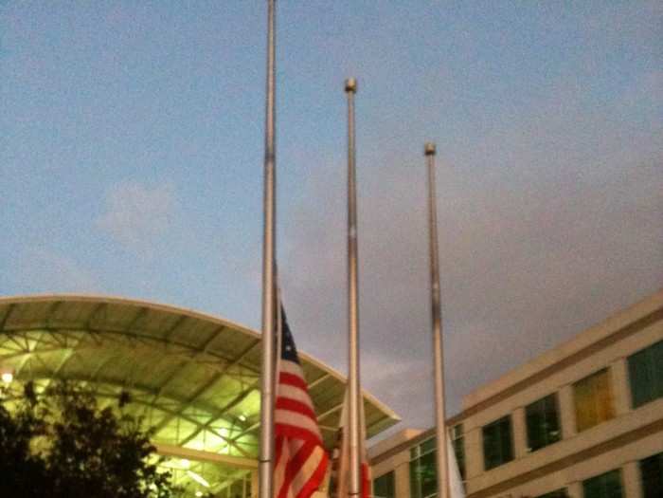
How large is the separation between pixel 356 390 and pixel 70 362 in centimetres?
3240

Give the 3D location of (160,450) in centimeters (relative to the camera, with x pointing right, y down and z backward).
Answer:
(-801, 940, -5453)

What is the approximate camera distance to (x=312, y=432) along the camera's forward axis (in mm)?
20250

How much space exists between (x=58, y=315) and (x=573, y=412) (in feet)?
67.5

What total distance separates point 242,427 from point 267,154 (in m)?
39.6

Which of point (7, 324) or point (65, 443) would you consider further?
point (7, 324)

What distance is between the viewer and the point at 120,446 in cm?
2345

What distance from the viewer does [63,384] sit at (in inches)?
956

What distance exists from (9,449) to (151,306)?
26.4 meters

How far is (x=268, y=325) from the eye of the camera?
19203 mm

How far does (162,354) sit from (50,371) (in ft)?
16.3

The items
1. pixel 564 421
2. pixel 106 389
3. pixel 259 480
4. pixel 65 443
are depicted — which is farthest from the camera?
pixel 106 389

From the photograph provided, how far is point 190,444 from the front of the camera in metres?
59.4

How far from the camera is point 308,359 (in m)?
51.2

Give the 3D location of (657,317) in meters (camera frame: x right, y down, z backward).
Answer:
(10.17, 2.13, -36.28)

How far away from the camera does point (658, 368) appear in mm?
36188

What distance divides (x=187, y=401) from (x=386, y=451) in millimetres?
10223

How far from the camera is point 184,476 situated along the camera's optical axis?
60.4m

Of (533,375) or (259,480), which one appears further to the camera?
(533,375)

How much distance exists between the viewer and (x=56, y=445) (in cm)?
2214

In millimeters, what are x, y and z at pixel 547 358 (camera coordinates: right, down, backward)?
(7790, 3920, -41906)

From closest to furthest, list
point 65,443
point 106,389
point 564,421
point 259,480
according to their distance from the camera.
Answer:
point 259,480 → point 65,443 → point 564,421 → point 106,389

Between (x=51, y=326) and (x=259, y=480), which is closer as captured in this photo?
(x=259, y=480)
